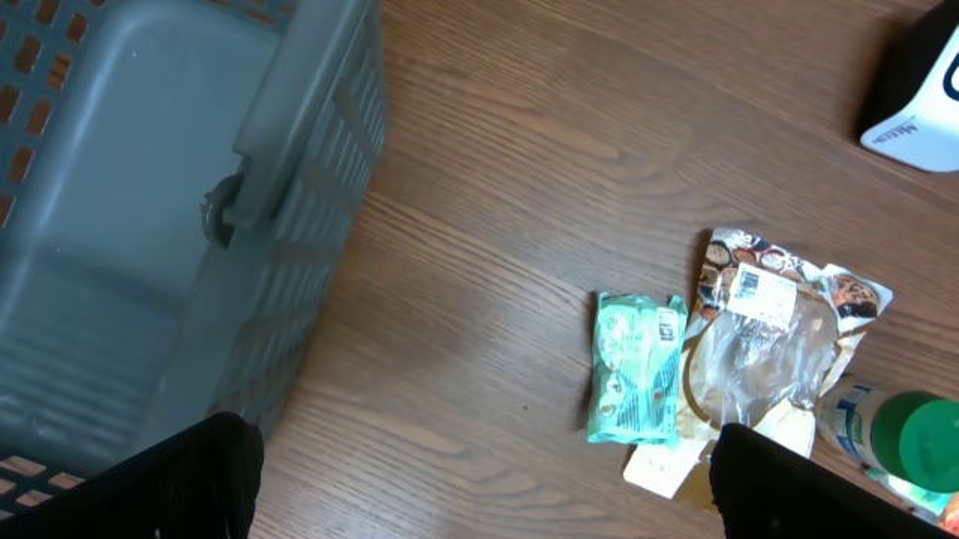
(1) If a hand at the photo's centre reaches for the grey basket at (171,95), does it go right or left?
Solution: left
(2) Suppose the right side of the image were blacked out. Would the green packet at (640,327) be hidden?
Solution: yes
